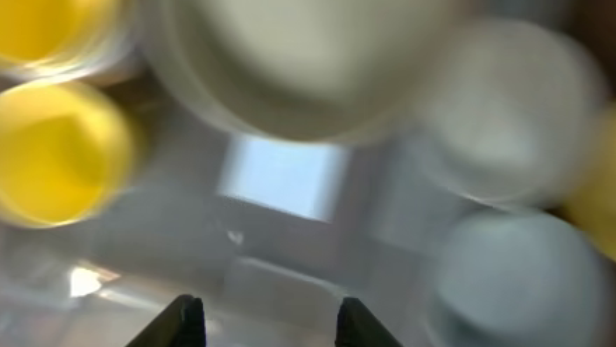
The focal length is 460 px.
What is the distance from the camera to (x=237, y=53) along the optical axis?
0.301m

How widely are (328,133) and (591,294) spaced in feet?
0.837

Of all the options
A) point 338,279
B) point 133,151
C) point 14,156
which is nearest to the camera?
point 14,156

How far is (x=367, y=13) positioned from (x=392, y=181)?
4.87 inches

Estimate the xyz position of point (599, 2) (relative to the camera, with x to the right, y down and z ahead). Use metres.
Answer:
(0.219, -0.130, 0.361)

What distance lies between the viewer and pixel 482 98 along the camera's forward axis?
35.2 centimetres

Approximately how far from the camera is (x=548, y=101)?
35.3cm

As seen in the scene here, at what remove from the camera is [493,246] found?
35.9 centimetres

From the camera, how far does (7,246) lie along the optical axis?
316 millimetres

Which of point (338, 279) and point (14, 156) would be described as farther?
point (338, 279)

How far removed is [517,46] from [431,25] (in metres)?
0.106

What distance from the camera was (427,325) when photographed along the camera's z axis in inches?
13.92

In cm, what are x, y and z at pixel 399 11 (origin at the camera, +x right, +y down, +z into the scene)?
(5.6, -10.1, 28.7)

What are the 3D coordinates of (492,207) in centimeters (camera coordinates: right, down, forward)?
(13.7, 2.6, 35.4)

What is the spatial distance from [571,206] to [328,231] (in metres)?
0.188

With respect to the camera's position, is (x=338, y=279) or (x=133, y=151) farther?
(x=338, y=279)

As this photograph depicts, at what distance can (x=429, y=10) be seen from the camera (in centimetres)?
28.5

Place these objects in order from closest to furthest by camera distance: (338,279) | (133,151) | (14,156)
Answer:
1. (14,156)
2. (133,151)
3. (338,279)

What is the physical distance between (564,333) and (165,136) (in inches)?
13.35

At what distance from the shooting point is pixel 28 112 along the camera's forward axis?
0.263 metres

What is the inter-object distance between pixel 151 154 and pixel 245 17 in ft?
0.390

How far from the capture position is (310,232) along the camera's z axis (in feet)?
1.117
